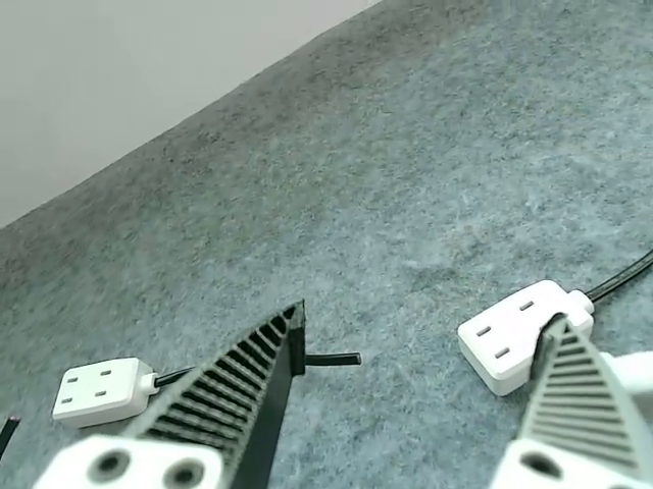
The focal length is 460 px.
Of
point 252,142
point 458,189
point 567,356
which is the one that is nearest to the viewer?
point 567,356

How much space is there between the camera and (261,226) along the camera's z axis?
342 mm

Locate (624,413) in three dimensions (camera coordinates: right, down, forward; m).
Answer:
(0.052, 0.029, 0.078)

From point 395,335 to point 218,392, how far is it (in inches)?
6.65

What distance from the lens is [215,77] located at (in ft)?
1.57

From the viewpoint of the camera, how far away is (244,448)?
8.3 centimetres

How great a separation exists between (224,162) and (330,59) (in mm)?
141

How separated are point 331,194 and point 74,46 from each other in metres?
0.29

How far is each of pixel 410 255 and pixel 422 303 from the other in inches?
1.42

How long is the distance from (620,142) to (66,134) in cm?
47.0

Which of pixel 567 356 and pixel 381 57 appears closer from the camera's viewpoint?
pixel 567 356

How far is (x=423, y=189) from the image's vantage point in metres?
0.31

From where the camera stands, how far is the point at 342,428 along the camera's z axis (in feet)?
0.76

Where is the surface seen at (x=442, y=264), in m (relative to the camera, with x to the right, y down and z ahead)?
(0.072, 0.014, 0.270)

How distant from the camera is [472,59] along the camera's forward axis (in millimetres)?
372

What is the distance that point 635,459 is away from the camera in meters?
0.07

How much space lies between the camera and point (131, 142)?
1.578ft

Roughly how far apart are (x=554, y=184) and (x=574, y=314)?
100mm

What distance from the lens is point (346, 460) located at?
0.22 metres

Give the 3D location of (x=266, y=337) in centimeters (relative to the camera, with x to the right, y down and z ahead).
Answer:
(-1.3, 2.5, 11.7)

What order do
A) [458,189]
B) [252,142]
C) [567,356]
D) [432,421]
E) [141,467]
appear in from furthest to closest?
[252,142]
[458,189]
[432,421]
[567,356]
[141,467]

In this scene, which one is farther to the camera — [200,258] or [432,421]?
[200,258]

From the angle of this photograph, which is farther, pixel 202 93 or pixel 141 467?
pixel 202 93
